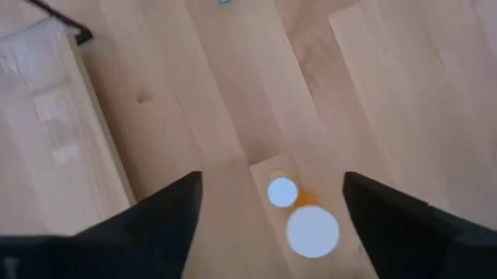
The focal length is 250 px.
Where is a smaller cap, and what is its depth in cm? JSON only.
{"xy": [282, 190], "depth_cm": 22.4}
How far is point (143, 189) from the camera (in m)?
0.30
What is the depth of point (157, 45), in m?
0.29
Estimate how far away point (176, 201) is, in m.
0.08
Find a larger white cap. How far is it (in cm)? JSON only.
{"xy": [313, 232], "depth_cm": 21.9}
